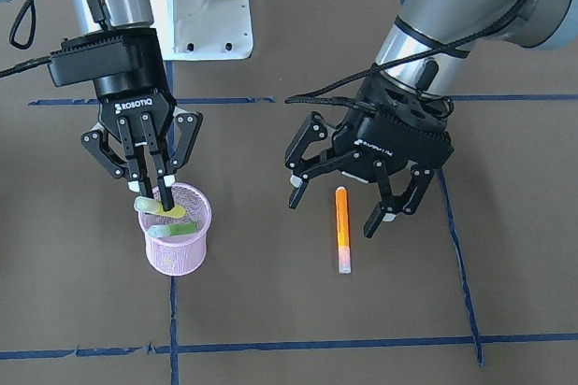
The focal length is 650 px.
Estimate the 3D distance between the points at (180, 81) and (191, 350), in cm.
44.1
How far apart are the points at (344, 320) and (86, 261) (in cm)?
35.8
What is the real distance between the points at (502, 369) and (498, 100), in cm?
44.0
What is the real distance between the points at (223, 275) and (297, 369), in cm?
16.3
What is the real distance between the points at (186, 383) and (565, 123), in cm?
72.0
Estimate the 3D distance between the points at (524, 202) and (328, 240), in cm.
30.2
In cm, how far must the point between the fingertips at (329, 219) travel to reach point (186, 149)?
18.0
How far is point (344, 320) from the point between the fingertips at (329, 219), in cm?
18.9
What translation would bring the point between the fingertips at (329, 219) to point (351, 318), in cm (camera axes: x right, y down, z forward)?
5.2, 12.1, 13.8
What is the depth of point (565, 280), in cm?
89.9
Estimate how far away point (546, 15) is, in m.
0.59
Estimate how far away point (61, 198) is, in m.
0.92
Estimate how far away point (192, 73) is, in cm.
102.0
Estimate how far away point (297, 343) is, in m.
0.84
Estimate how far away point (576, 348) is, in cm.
85.5
